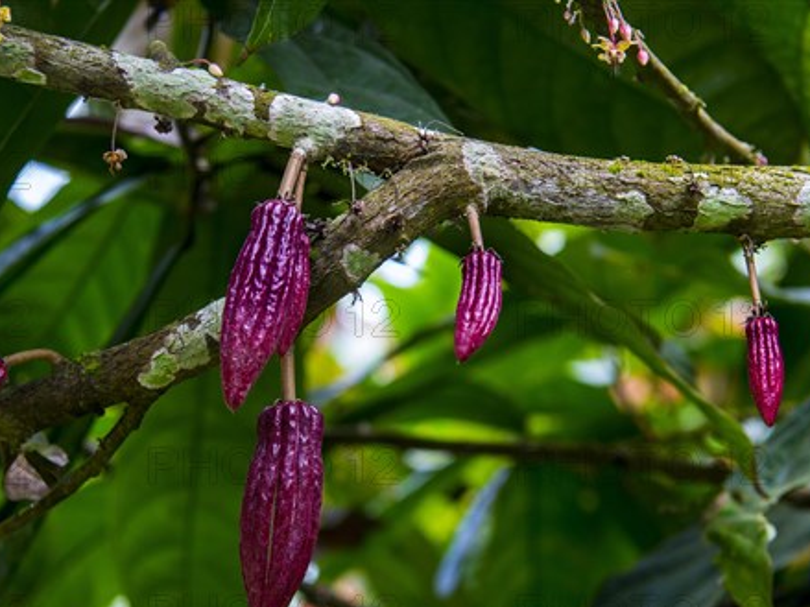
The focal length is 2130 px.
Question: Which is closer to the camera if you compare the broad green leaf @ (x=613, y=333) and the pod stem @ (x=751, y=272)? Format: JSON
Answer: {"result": "pod stem"}

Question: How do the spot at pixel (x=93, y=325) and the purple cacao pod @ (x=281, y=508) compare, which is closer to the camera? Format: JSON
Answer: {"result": "purple cacao pod @ (x=281, y=508)"}

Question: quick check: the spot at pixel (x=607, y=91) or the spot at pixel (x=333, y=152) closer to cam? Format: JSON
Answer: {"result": "spot at pixel (x=333, y=152)"}

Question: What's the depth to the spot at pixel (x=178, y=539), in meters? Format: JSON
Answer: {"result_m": 1.59}

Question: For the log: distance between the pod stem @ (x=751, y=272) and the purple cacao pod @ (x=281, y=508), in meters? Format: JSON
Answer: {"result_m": 0.26}

